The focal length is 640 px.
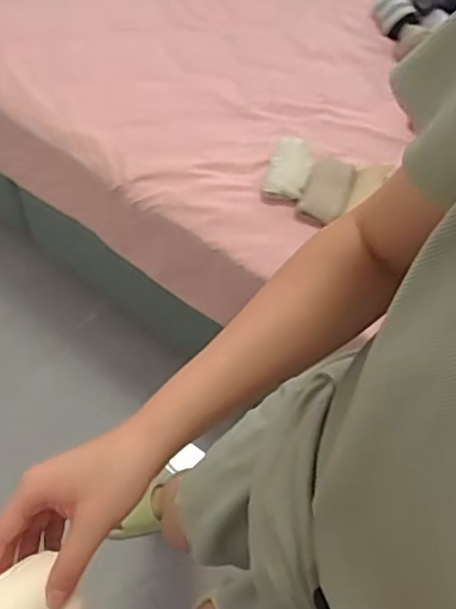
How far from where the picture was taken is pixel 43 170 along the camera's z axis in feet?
3.83

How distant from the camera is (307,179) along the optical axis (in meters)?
1.03

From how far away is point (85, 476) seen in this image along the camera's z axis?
37.3cm

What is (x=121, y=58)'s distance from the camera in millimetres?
1106

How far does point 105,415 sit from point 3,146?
2.188 feet

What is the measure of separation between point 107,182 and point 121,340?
0.55 metres

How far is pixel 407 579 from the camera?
1.147 ft

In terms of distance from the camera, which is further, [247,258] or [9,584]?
[247,258]

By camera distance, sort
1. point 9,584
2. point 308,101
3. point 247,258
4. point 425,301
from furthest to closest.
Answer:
1. point 308,101
2. point 247,258
3. point 9,584
4. point 425,301

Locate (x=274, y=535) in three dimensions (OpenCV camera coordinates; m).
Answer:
(0.033, 0.176, 0.491)

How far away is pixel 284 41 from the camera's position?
3.885 feet

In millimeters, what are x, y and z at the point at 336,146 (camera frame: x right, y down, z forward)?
(163, -247, 1062)

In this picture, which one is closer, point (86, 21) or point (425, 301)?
point (425, 301)

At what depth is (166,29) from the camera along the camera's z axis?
1160mm

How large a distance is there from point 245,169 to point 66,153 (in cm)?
29.7

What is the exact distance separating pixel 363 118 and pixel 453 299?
86.3 centimetres

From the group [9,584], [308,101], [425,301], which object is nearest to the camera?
[425,301]

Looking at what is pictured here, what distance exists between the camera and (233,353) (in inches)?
16.25

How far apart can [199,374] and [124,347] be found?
1.13 m

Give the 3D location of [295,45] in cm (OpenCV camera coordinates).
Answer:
(11.0, -45.5, 118.2)

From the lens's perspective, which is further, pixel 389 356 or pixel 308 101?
pixel 308 101

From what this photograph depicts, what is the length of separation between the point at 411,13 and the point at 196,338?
0.78 metres

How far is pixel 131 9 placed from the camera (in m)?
1.16
